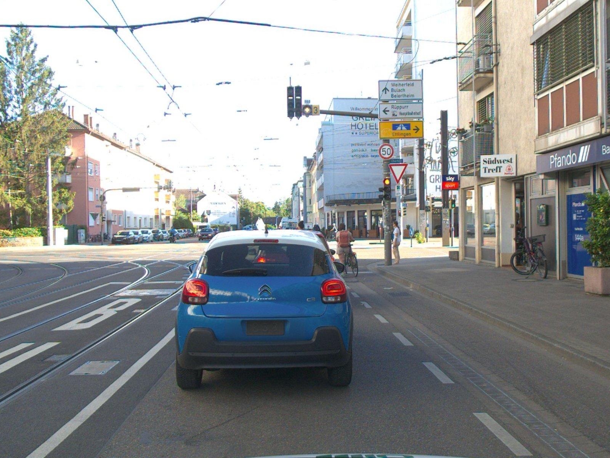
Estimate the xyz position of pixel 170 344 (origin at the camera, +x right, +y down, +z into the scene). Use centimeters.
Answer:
(-182, 148, 842)

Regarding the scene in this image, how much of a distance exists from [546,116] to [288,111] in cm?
1108

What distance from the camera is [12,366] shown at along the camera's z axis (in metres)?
6.96

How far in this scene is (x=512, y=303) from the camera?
10881 millimetres

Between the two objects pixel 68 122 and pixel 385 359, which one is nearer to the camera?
pixel 385 359

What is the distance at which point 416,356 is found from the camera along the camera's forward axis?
7.46m

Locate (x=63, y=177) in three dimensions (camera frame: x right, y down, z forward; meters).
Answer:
(-26.25, -5.32, 68.30)

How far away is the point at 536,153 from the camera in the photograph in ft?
48.0

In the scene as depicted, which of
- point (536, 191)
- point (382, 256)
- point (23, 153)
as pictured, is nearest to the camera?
point (536, 191)

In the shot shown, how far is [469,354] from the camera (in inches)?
294

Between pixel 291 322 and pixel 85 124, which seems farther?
pixel 85 124

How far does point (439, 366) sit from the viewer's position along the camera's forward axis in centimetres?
692

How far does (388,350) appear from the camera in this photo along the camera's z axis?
781 centimetres

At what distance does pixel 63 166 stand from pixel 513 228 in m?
54.1

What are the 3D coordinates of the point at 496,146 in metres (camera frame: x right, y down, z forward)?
(5.93, -2.43, 18.78)

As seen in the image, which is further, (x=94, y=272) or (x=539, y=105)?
(x=94, y=272)

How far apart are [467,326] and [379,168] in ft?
215

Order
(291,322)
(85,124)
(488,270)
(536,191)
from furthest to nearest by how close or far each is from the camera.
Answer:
(85,124) > (488,270) > (536,191) > (291,322)

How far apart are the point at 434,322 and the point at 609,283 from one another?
12.1ft

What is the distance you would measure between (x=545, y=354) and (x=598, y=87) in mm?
6571

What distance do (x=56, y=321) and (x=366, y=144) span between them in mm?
65674

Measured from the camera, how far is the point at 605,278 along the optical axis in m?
11.1

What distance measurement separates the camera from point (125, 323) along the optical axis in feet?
33.1
